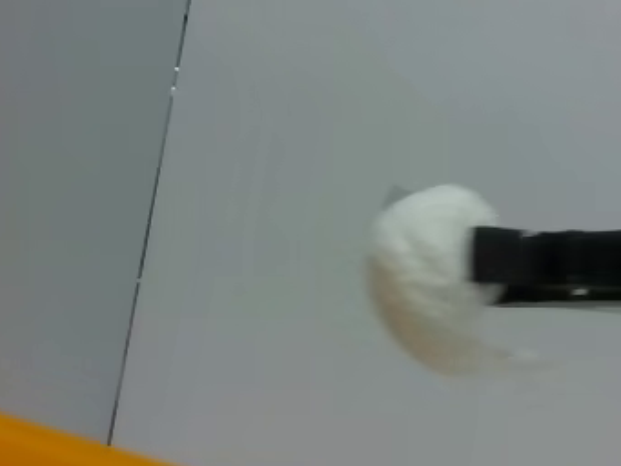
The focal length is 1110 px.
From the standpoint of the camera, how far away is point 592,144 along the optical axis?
2.639 ft

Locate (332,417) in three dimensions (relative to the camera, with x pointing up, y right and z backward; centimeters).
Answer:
(-13.8, 1.6, -83.6)

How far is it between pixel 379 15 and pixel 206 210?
0.650ft

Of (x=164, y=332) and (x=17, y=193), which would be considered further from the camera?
(x=164, y=332)

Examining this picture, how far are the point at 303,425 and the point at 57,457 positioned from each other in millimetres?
360

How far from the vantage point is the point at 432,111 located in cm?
82.8

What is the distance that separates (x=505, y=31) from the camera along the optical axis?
819mm

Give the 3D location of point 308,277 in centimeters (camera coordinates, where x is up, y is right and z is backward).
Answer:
(-3.4, -0.1, -84.4)

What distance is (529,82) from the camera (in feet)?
2.67

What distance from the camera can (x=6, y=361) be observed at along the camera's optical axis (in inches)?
27.87

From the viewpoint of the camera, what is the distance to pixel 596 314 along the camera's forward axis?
80.0cm

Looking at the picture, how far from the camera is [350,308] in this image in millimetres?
836

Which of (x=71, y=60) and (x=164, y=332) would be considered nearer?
(x=71, y=60)

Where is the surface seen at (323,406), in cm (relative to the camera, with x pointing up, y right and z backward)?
(-13.0, 0.9, -83.8)

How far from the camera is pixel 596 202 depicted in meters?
0.80

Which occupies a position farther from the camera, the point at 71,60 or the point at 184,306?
the point at 184,306

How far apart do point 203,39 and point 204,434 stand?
309 millimetres

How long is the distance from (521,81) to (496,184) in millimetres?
76

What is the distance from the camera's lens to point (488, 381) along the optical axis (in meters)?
0.81

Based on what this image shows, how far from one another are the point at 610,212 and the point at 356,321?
0.20 meters

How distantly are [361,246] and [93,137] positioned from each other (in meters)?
0.22
